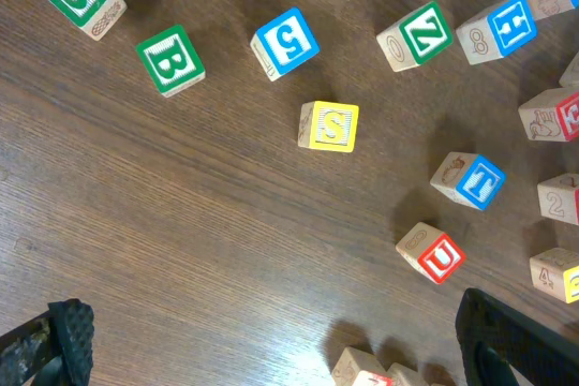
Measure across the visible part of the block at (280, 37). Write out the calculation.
Actual size ~ 3.0 cm
Edge pixels: (271, 21), (297, 66)
Size in pixels = sqrt((297 - 271)**2 + (66 - 21)**2) = 52 px
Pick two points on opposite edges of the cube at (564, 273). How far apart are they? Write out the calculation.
Actual size ~ 4.4 cm
Edge pixels: (562, 249), (567, 303)
Size in pixels = sqrt((567 - 562)**2 + (303 - 249)**2) = 54 px
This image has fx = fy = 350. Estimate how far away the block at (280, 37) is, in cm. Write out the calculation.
Distance from the camera = focal length * actual size / size in pixels = 350 * 3.0 / 52 = 20.2 cm
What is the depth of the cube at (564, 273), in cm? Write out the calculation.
Distance from the camera = focal length * actual size / size in pixels = 350 * 4.4 / 54 = 28.5 cm
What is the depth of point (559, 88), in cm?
26.6
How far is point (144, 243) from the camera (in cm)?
25.1
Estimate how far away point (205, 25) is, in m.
0.230
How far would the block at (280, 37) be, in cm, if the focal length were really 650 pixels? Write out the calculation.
Distance from the camera = focal length * actual size / size in pixels = 650 * 3.0 / 52 = 37.5 cm
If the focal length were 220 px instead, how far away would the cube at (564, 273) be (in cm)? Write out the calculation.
Distance from the camera = focal length * actual size / size in pixels = 220 * 4.4 / 54 = 17.9 cm
